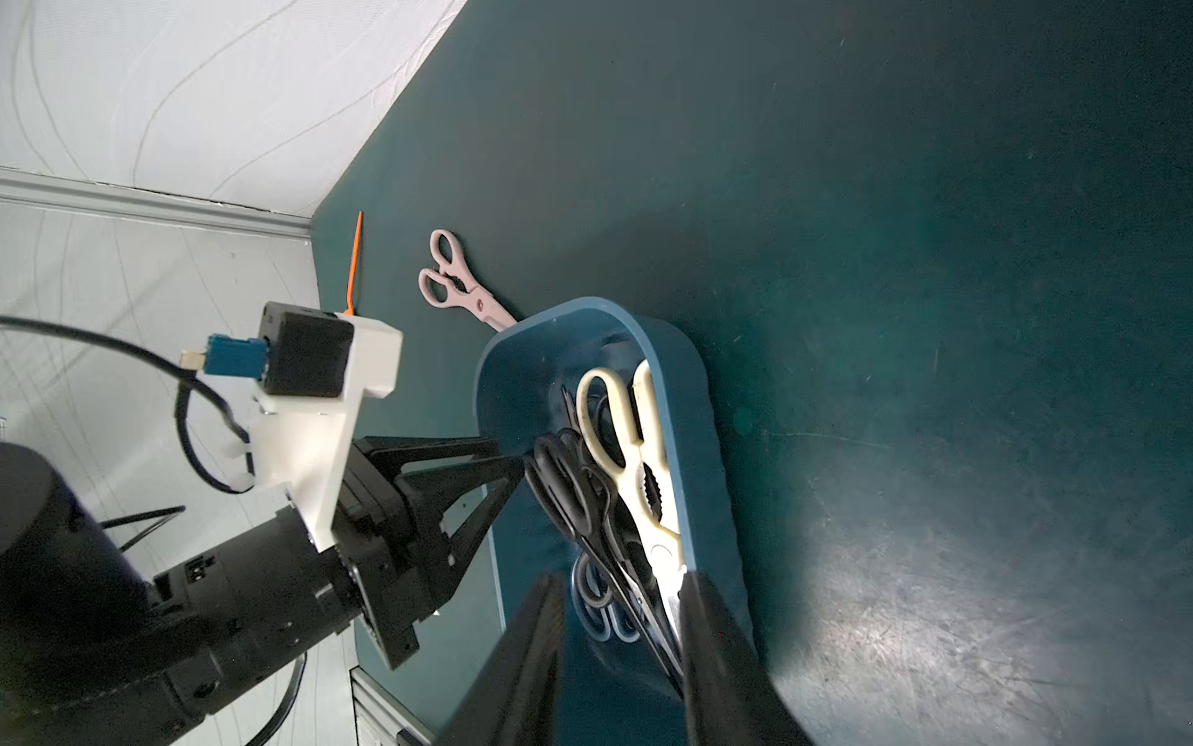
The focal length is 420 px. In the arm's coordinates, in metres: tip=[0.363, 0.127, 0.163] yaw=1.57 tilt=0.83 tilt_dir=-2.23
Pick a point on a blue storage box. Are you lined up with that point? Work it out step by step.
Blue storage box: pixel (619, 703)
Spot straight below the gripper: (809, 474)
Gap right in the picture: about -0.111 m
Gap up in the picture: about -0.154 m
Picture right, in the arm's axes = (cos(yaw), sin(yaw)) = (cos(1.57), sin(1.57)) = (0.001, 1.000)
Picture up, in the arm's axes = (-sin(yaw), cos(yaw)) = (-1.000, 0.001)
Move = gap right * picture right + gap up * picture up = -0.111 * (0.001, 1.000) + (-0.154) * (-1.000, 0.001) = (0.154, -0.111) m
Goal = tip + move = (0.363, 0.127) + (0.154, -0.111) = (0.517, 0.016) m
Length of the move = sqrt(0.154^2 + (-0.111)^2) = 0.190 m
Lined up (within 0.02 m)? 0.190 >= 0.02, so no
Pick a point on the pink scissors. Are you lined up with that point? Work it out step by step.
Pink scissors: pixel (466, 291)
Spot straight below the gripper: (809, 474)
Gap right in the picture: about -0.308 m
Gap up in the picture: about 0.120 m
Picture right, in the arm's axes = (cos(yaw), sin(yaw)) = (cos(1.57), sin(1.57)) = (0.001, 1.000)
Picture up, in the arm's axes = (-sin(yaw), cos(yaw)) = (-1.000, 0.001)
Move = gap right * picture right + gap up * picture up = -0.308 * (0.001, 1.000) + 0.120 * (-1.000, 0.001) = (-0.120, -0.308) m
Goal = tip + move = (0.363, 0.127) + (-0.120, -0.308) = (0.243, -0.181) m
Length of the move = sqrt((-0.120)^2 + (-0.308)^2) = 0.331 m
Lined up (within 0.02 m)? 0.331 >= 0.02, so no
